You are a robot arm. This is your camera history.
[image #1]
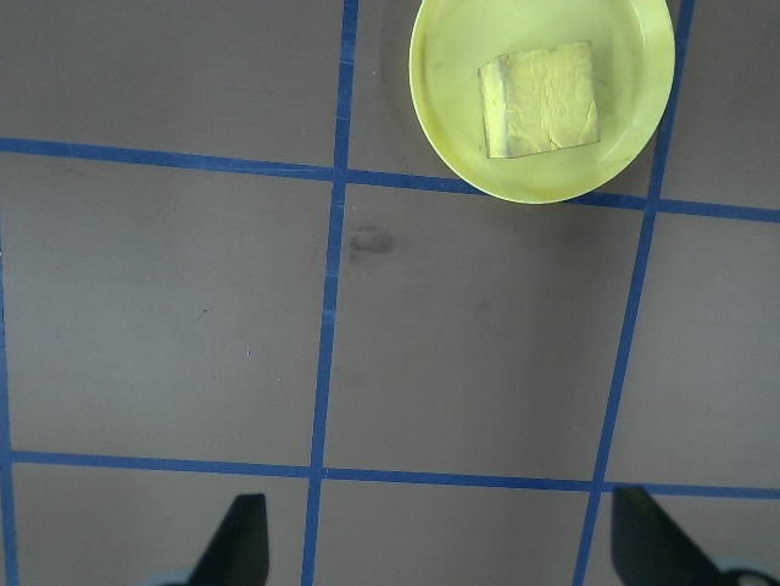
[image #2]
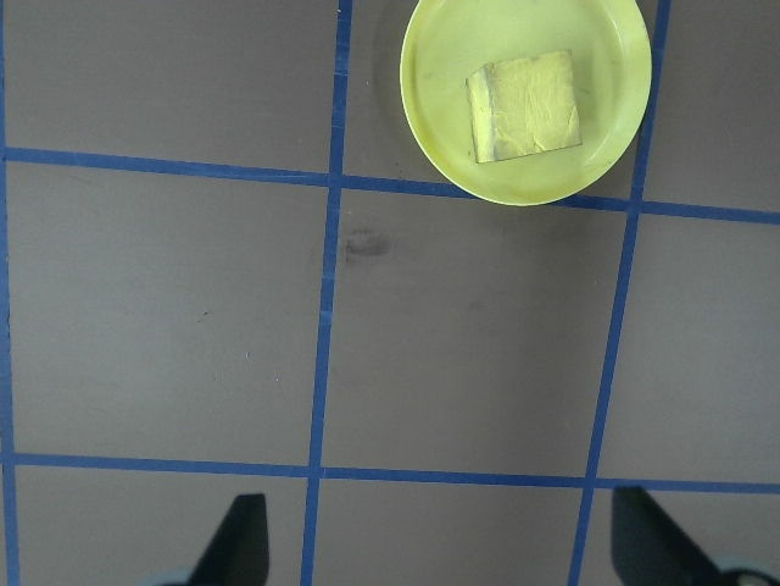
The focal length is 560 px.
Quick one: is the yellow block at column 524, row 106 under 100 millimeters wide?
yes
